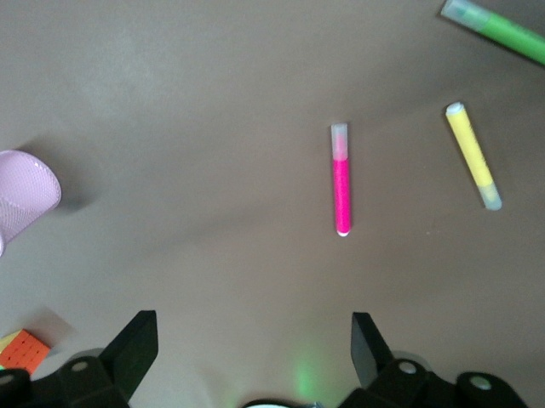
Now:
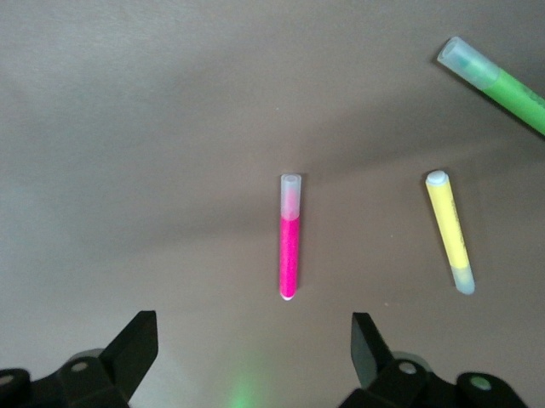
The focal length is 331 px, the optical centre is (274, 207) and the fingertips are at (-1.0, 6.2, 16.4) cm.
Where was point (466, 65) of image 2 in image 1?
[463, 14]
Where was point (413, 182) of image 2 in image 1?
[436, 116]
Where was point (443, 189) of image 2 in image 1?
[460, 116]
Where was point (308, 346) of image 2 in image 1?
[365, 282]
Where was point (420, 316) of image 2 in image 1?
[458, 240]
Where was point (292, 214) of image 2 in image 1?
[342, 156]
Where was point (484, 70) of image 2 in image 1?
[478, 15]
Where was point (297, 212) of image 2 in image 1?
[346, 153]
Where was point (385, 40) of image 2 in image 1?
[400, 5]
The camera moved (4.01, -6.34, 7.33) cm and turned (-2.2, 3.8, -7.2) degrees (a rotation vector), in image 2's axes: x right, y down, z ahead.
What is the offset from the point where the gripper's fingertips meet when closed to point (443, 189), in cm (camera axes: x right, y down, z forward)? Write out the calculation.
Match in image 1: (460, 116)
Lens distortion: small
Corrected for the turn = (460, 116) rotated by (2.2, -3.8, 7.2) degrees = (444, 128)
Parallax in y = 128 - 189 = -61 px
Pixels from centre = 128 - 207 = -79 px
Depth = (focal length × move down - pixels from centre × move ahead) / parallax = (331 × (-6.34) - (-79) × 7.33) / (-61) = (-2098.54 - (-579.07)) / (-61) = -1519.47 / (-61) = 24.9 cm
Right of the camera = (x - centre x) × depth / focal length = (443 - 274) × 24.9 / 331 = 12.7 cm
Down from the camera = (y - centre y) × depth / focal length = (189 - 207) × 24.9 / 331 = -1.4 cm
Offset = (right, down, depth) - fingertips = (12.7, -1.4, 24.9) - (-1.0, 6.2, 16.4) = (13.7, -7.6, 8.5) cm
Would the fingertips close on that exact spot? no
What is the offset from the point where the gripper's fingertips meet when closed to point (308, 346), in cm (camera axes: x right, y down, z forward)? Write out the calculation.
Match in image 1: (365, 282)
Lens distortion: small
Corrected for the turn = (365, 282) rotated by (2.2, -3.8, 7.2) degrees = (332, 277)
Parallax in y = 277 - 346 = -69 px
Pixels from centre = 277 - 207 = 70 px
Depth = (focal length × move down - pixels from centre × move ahead) / parallax = (331 × (-6.34) - 70 × 7.33) / (-69) = (-2098.54 - 513.1) / (-69) = -2611.64 / (-69) = 37.8 cm
Right of the camera = (x - centre x) × depth / focal length = (308 - 274) × 37.8 / 331 = 3.9 cm
Down from the camera = (y - centre y) × depth / focal length = (346 - 207) × 37.8 / 331 = 15.9 cm
Offset = (right, down, depth) - fingertips = (3.9, 15.9, 37.8) - (-1.0, 6.2, 16.4) = (4.9, 9.7, 21.4) cm
Would the fingertips close on that exact spot? no
